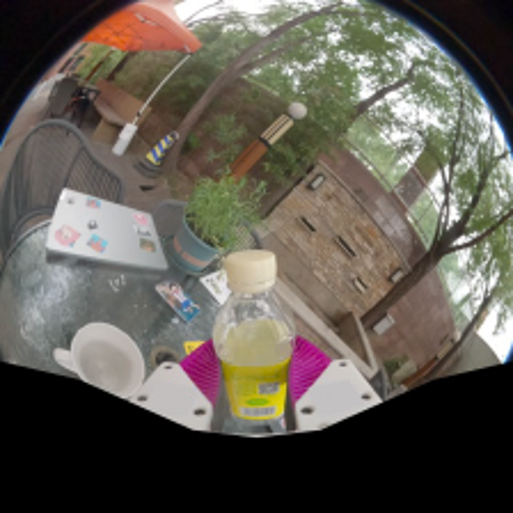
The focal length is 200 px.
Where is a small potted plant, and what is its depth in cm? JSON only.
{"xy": [214, 211], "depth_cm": 47.3}
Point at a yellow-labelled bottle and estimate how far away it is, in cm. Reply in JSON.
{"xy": [253, 335], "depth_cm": 9.6}
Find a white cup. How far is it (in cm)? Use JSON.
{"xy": [104, 356], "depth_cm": 17.5}
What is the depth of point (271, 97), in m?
2.520
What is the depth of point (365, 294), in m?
3.467
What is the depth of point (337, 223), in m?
3.281
